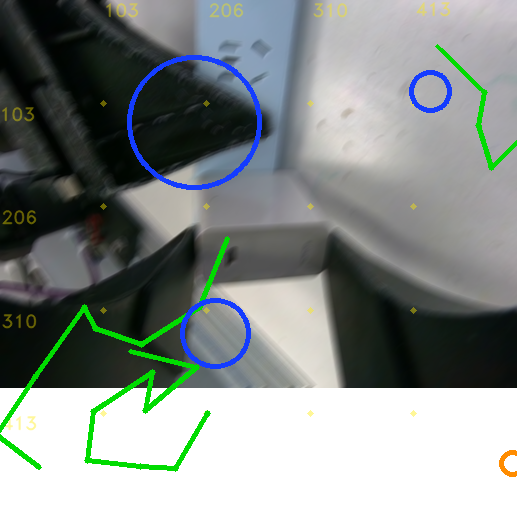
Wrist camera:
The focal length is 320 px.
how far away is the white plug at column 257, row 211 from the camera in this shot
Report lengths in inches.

5.4

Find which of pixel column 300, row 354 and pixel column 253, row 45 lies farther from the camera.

pixel column 300, row 354

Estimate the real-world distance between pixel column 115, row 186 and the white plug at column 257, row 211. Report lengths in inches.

2.5

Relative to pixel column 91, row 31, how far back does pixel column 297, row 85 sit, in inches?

2.0

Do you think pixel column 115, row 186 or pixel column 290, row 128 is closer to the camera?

pixel column 115, row 186

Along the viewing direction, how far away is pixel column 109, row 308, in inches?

2.4

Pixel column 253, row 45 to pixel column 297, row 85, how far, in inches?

1.3

